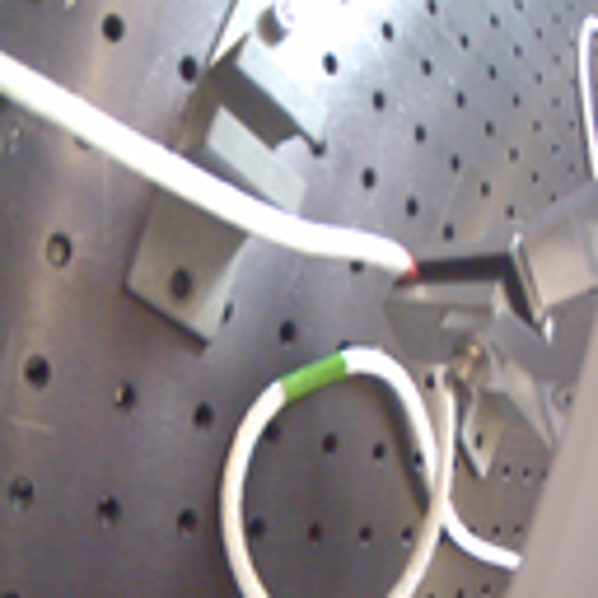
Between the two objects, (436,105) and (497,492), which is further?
(497,492)

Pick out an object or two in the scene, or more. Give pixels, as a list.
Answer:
- green band (324, 371)

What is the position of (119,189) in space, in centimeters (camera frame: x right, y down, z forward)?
(-4.9, -2.2, 12.2)

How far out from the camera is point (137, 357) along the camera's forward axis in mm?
126

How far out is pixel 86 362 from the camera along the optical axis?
0.117 meters

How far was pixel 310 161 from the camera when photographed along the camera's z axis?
0.159 metres

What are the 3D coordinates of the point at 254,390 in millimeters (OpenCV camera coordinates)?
(-15, 20, 147)

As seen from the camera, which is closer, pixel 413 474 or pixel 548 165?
pixel 413 474

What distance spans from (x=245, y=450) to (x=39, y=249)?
0.071 meters

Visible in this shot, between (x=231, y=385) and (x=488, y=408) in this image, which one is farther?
(x=488, y=408)

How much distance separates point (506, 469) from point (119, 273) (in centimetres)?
20.6

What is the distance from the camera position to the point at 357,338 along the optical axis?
171 millimetres

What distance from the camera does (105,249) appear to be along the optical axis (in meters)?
0.120

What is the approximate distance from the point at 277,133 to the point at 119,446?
3.02 inches

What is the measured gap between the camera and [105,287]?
0.120m

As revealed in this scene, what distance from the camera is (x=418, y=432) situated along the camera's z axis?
182mm

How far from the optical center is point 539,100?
0.839 ft

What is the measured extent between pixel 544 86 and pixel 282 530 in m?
0.240
